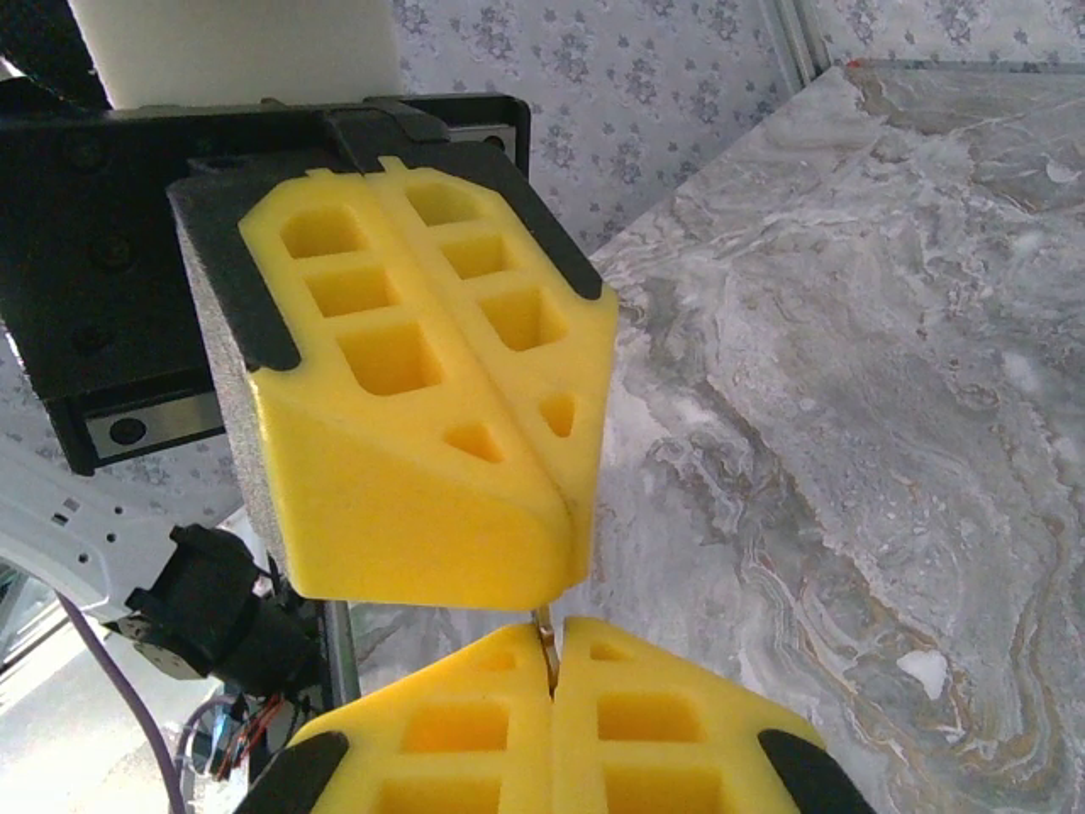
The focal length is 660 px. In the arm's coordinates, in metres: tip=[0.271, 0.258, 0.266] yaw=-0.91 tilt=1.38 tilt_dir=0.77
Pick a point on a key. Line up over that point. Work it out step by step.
Key: at (543, 633)
Going straight down, the gripper lands at: (553, 657)
Gap right in the picture ~ 0.005 m
Gap up in the picture ~ -0.002 m
Picture right, in the arm's axes = (cos(yaw), sin(yaw)) = (cos(-0.91), sin(-0.91)) = (0.614, -0.790)
Picture up, in the arm's axes = (-sin(yaw), cos(yaw)) = (0.790, 0.614)
Move = gap right * picture right + gap up * picture up = 0.005 * (0.614, -0.790) + (-0.002) * (0.790, 0.614) = (0.001, -0.005) m
Target = tip + move = (0.271, 0.258) + (0.001, -0.005) = (0.272, 0.253) m
Distance to move = sqrt(0.001**2 + (-0.005)**2) = 0.005 m
Lined up before the move (within 0.02 m)? 0.005 < 0.02, so yes
